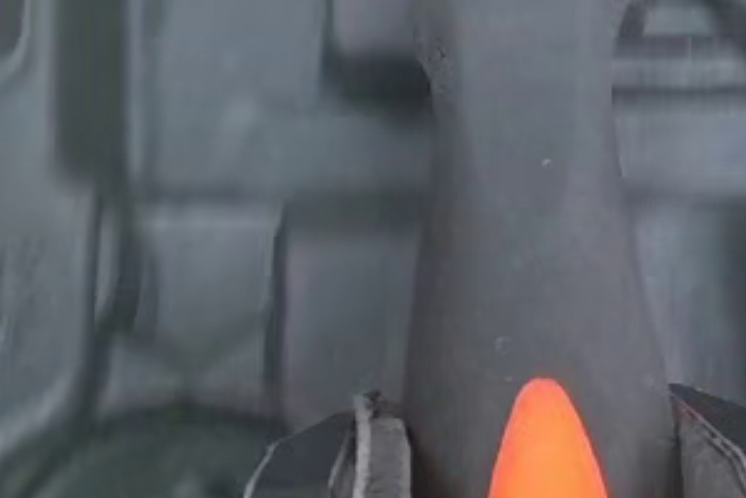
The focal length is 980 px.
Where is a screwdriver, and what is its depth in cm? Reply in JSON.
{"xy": [538, 414], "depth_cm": 8.0}
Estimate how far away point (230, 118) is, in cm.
12.4
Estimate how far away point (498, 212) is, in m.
0.085
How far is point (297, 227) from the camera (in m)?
0.118
